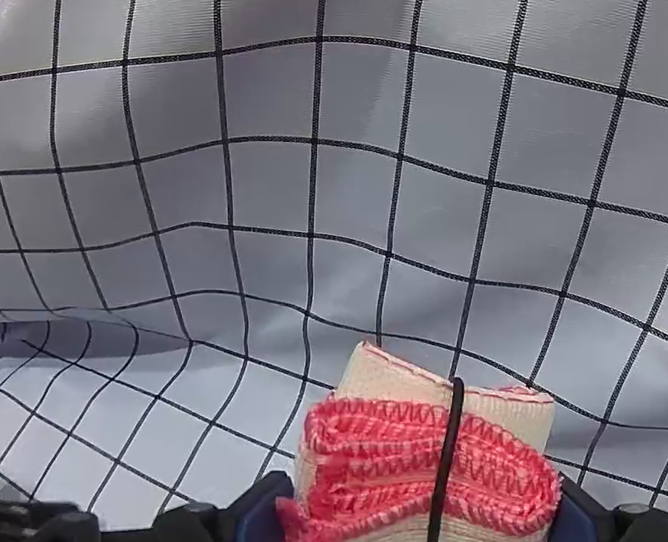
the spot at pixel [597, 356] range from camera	17.0 centimeters.
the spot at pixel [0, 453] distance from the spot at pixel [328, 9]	28.1 centimeters.
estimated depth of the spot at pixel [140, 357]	27.0 centimeters.
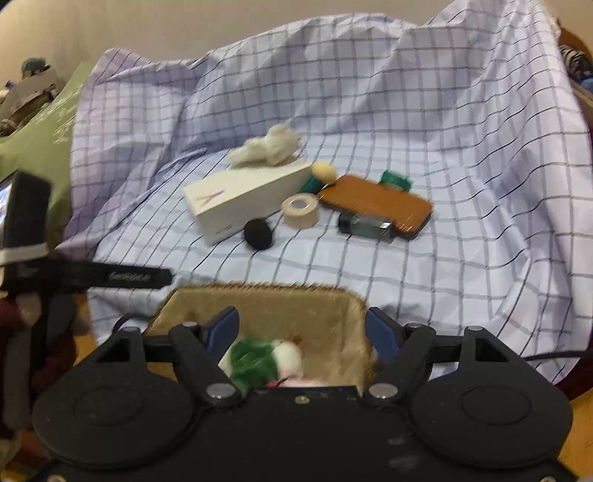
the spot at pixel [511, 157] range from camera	30.0 centimeters.
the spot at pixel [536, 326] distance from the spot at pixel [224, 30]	78.1 centimeters.
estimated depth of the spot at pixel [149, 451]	3.4 centimeters.
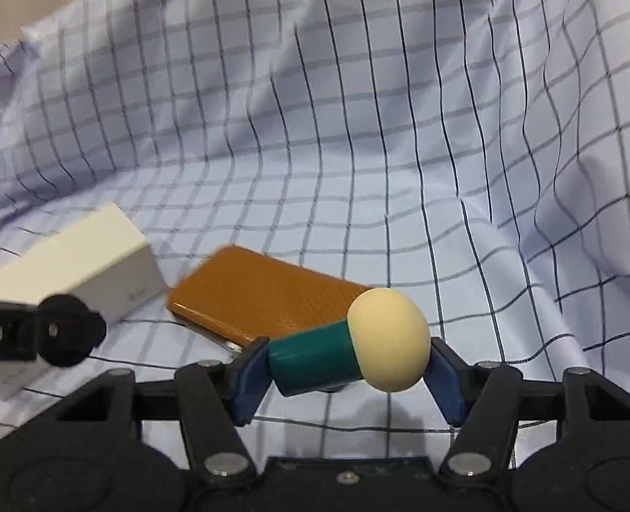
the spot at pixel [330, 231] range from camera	36.8 centimeters.
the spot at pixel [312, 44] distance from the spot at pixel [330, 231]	19.2 centimeters.
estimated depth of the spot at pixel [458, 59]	35.5 centimeters.
